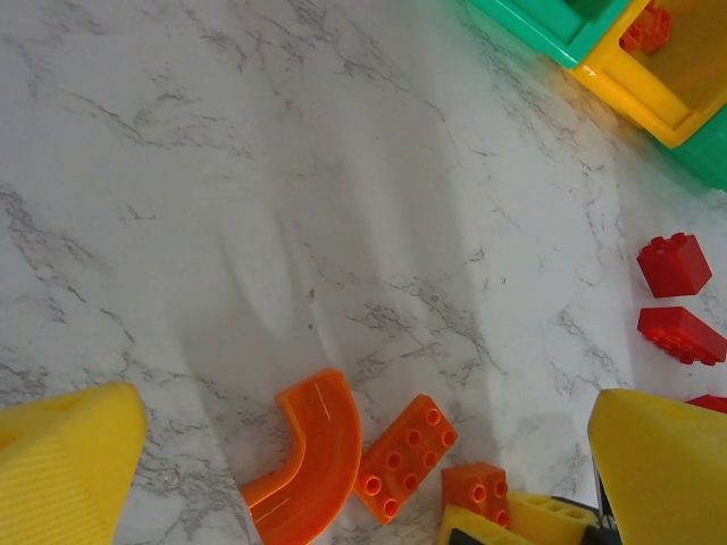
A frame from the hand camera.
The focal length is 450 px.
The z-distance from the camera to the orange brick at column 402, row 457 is 0.233 metres.
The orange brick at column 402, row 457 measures 0.032 metres across.
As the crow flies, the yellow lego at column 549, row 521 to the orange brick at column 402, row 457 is 0.083 metres.
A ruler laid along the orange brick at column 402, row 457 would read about 0.061 metres.
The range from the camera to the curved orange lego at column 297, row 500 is 0.205 metres.
